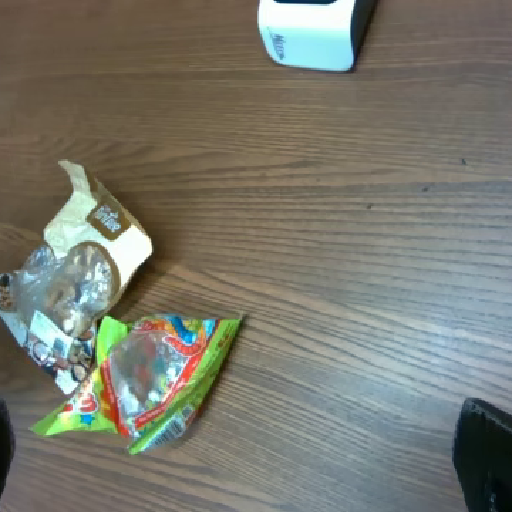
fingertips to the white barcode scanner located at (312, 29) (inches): 2.7 right; 3.3 up; 14.5 forward
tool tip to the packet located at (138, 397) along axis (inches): 8.9
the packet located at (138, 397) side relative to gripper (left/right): left
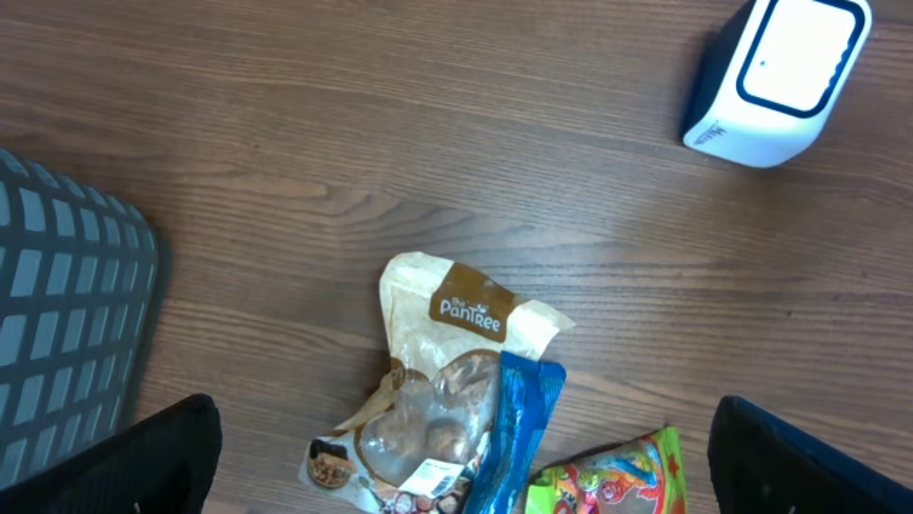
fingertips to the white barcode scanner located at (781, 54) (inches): 9.8 right; 2.3 up; 12.5 forward
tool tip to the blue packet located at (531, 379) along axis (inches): 8.9
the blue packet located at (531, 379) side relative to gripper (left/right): right
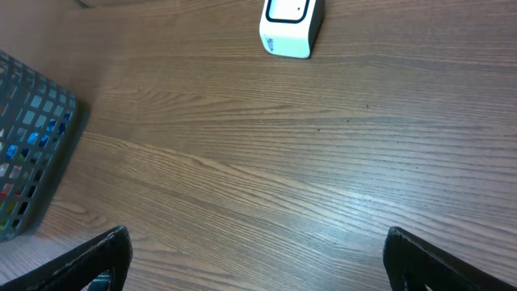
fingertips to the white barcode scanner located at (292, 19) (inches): 2.2 right; 3.1 up; 15.4 forward
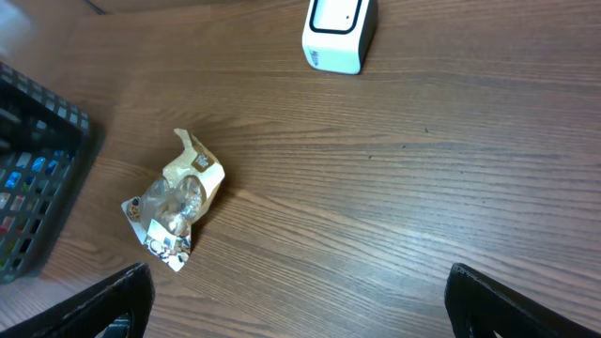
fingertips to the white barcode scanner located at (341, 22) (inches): 2.3 right; 3.2 up; 15.6 forward
